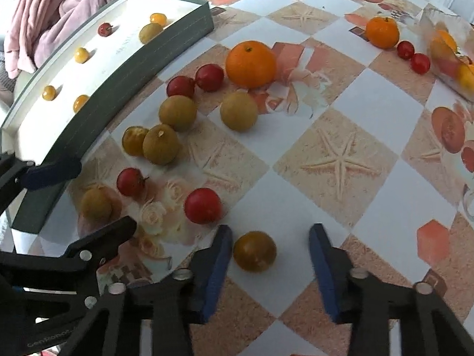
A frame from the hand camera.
Prompt: Which is nearer the left edge of the frame, the brownish fruit located at 161,144 or the yellow-green fruit located at 239,111? Answer in JSON.
Response: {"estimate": "the brownish fruit"}

Prompt: Would moving the gripper rightward in the image take it from the brownish fruit located at 161,144 toward the yellow-green fruit located at 239,111? Answer in JSON.
Response: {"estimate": "yes"}

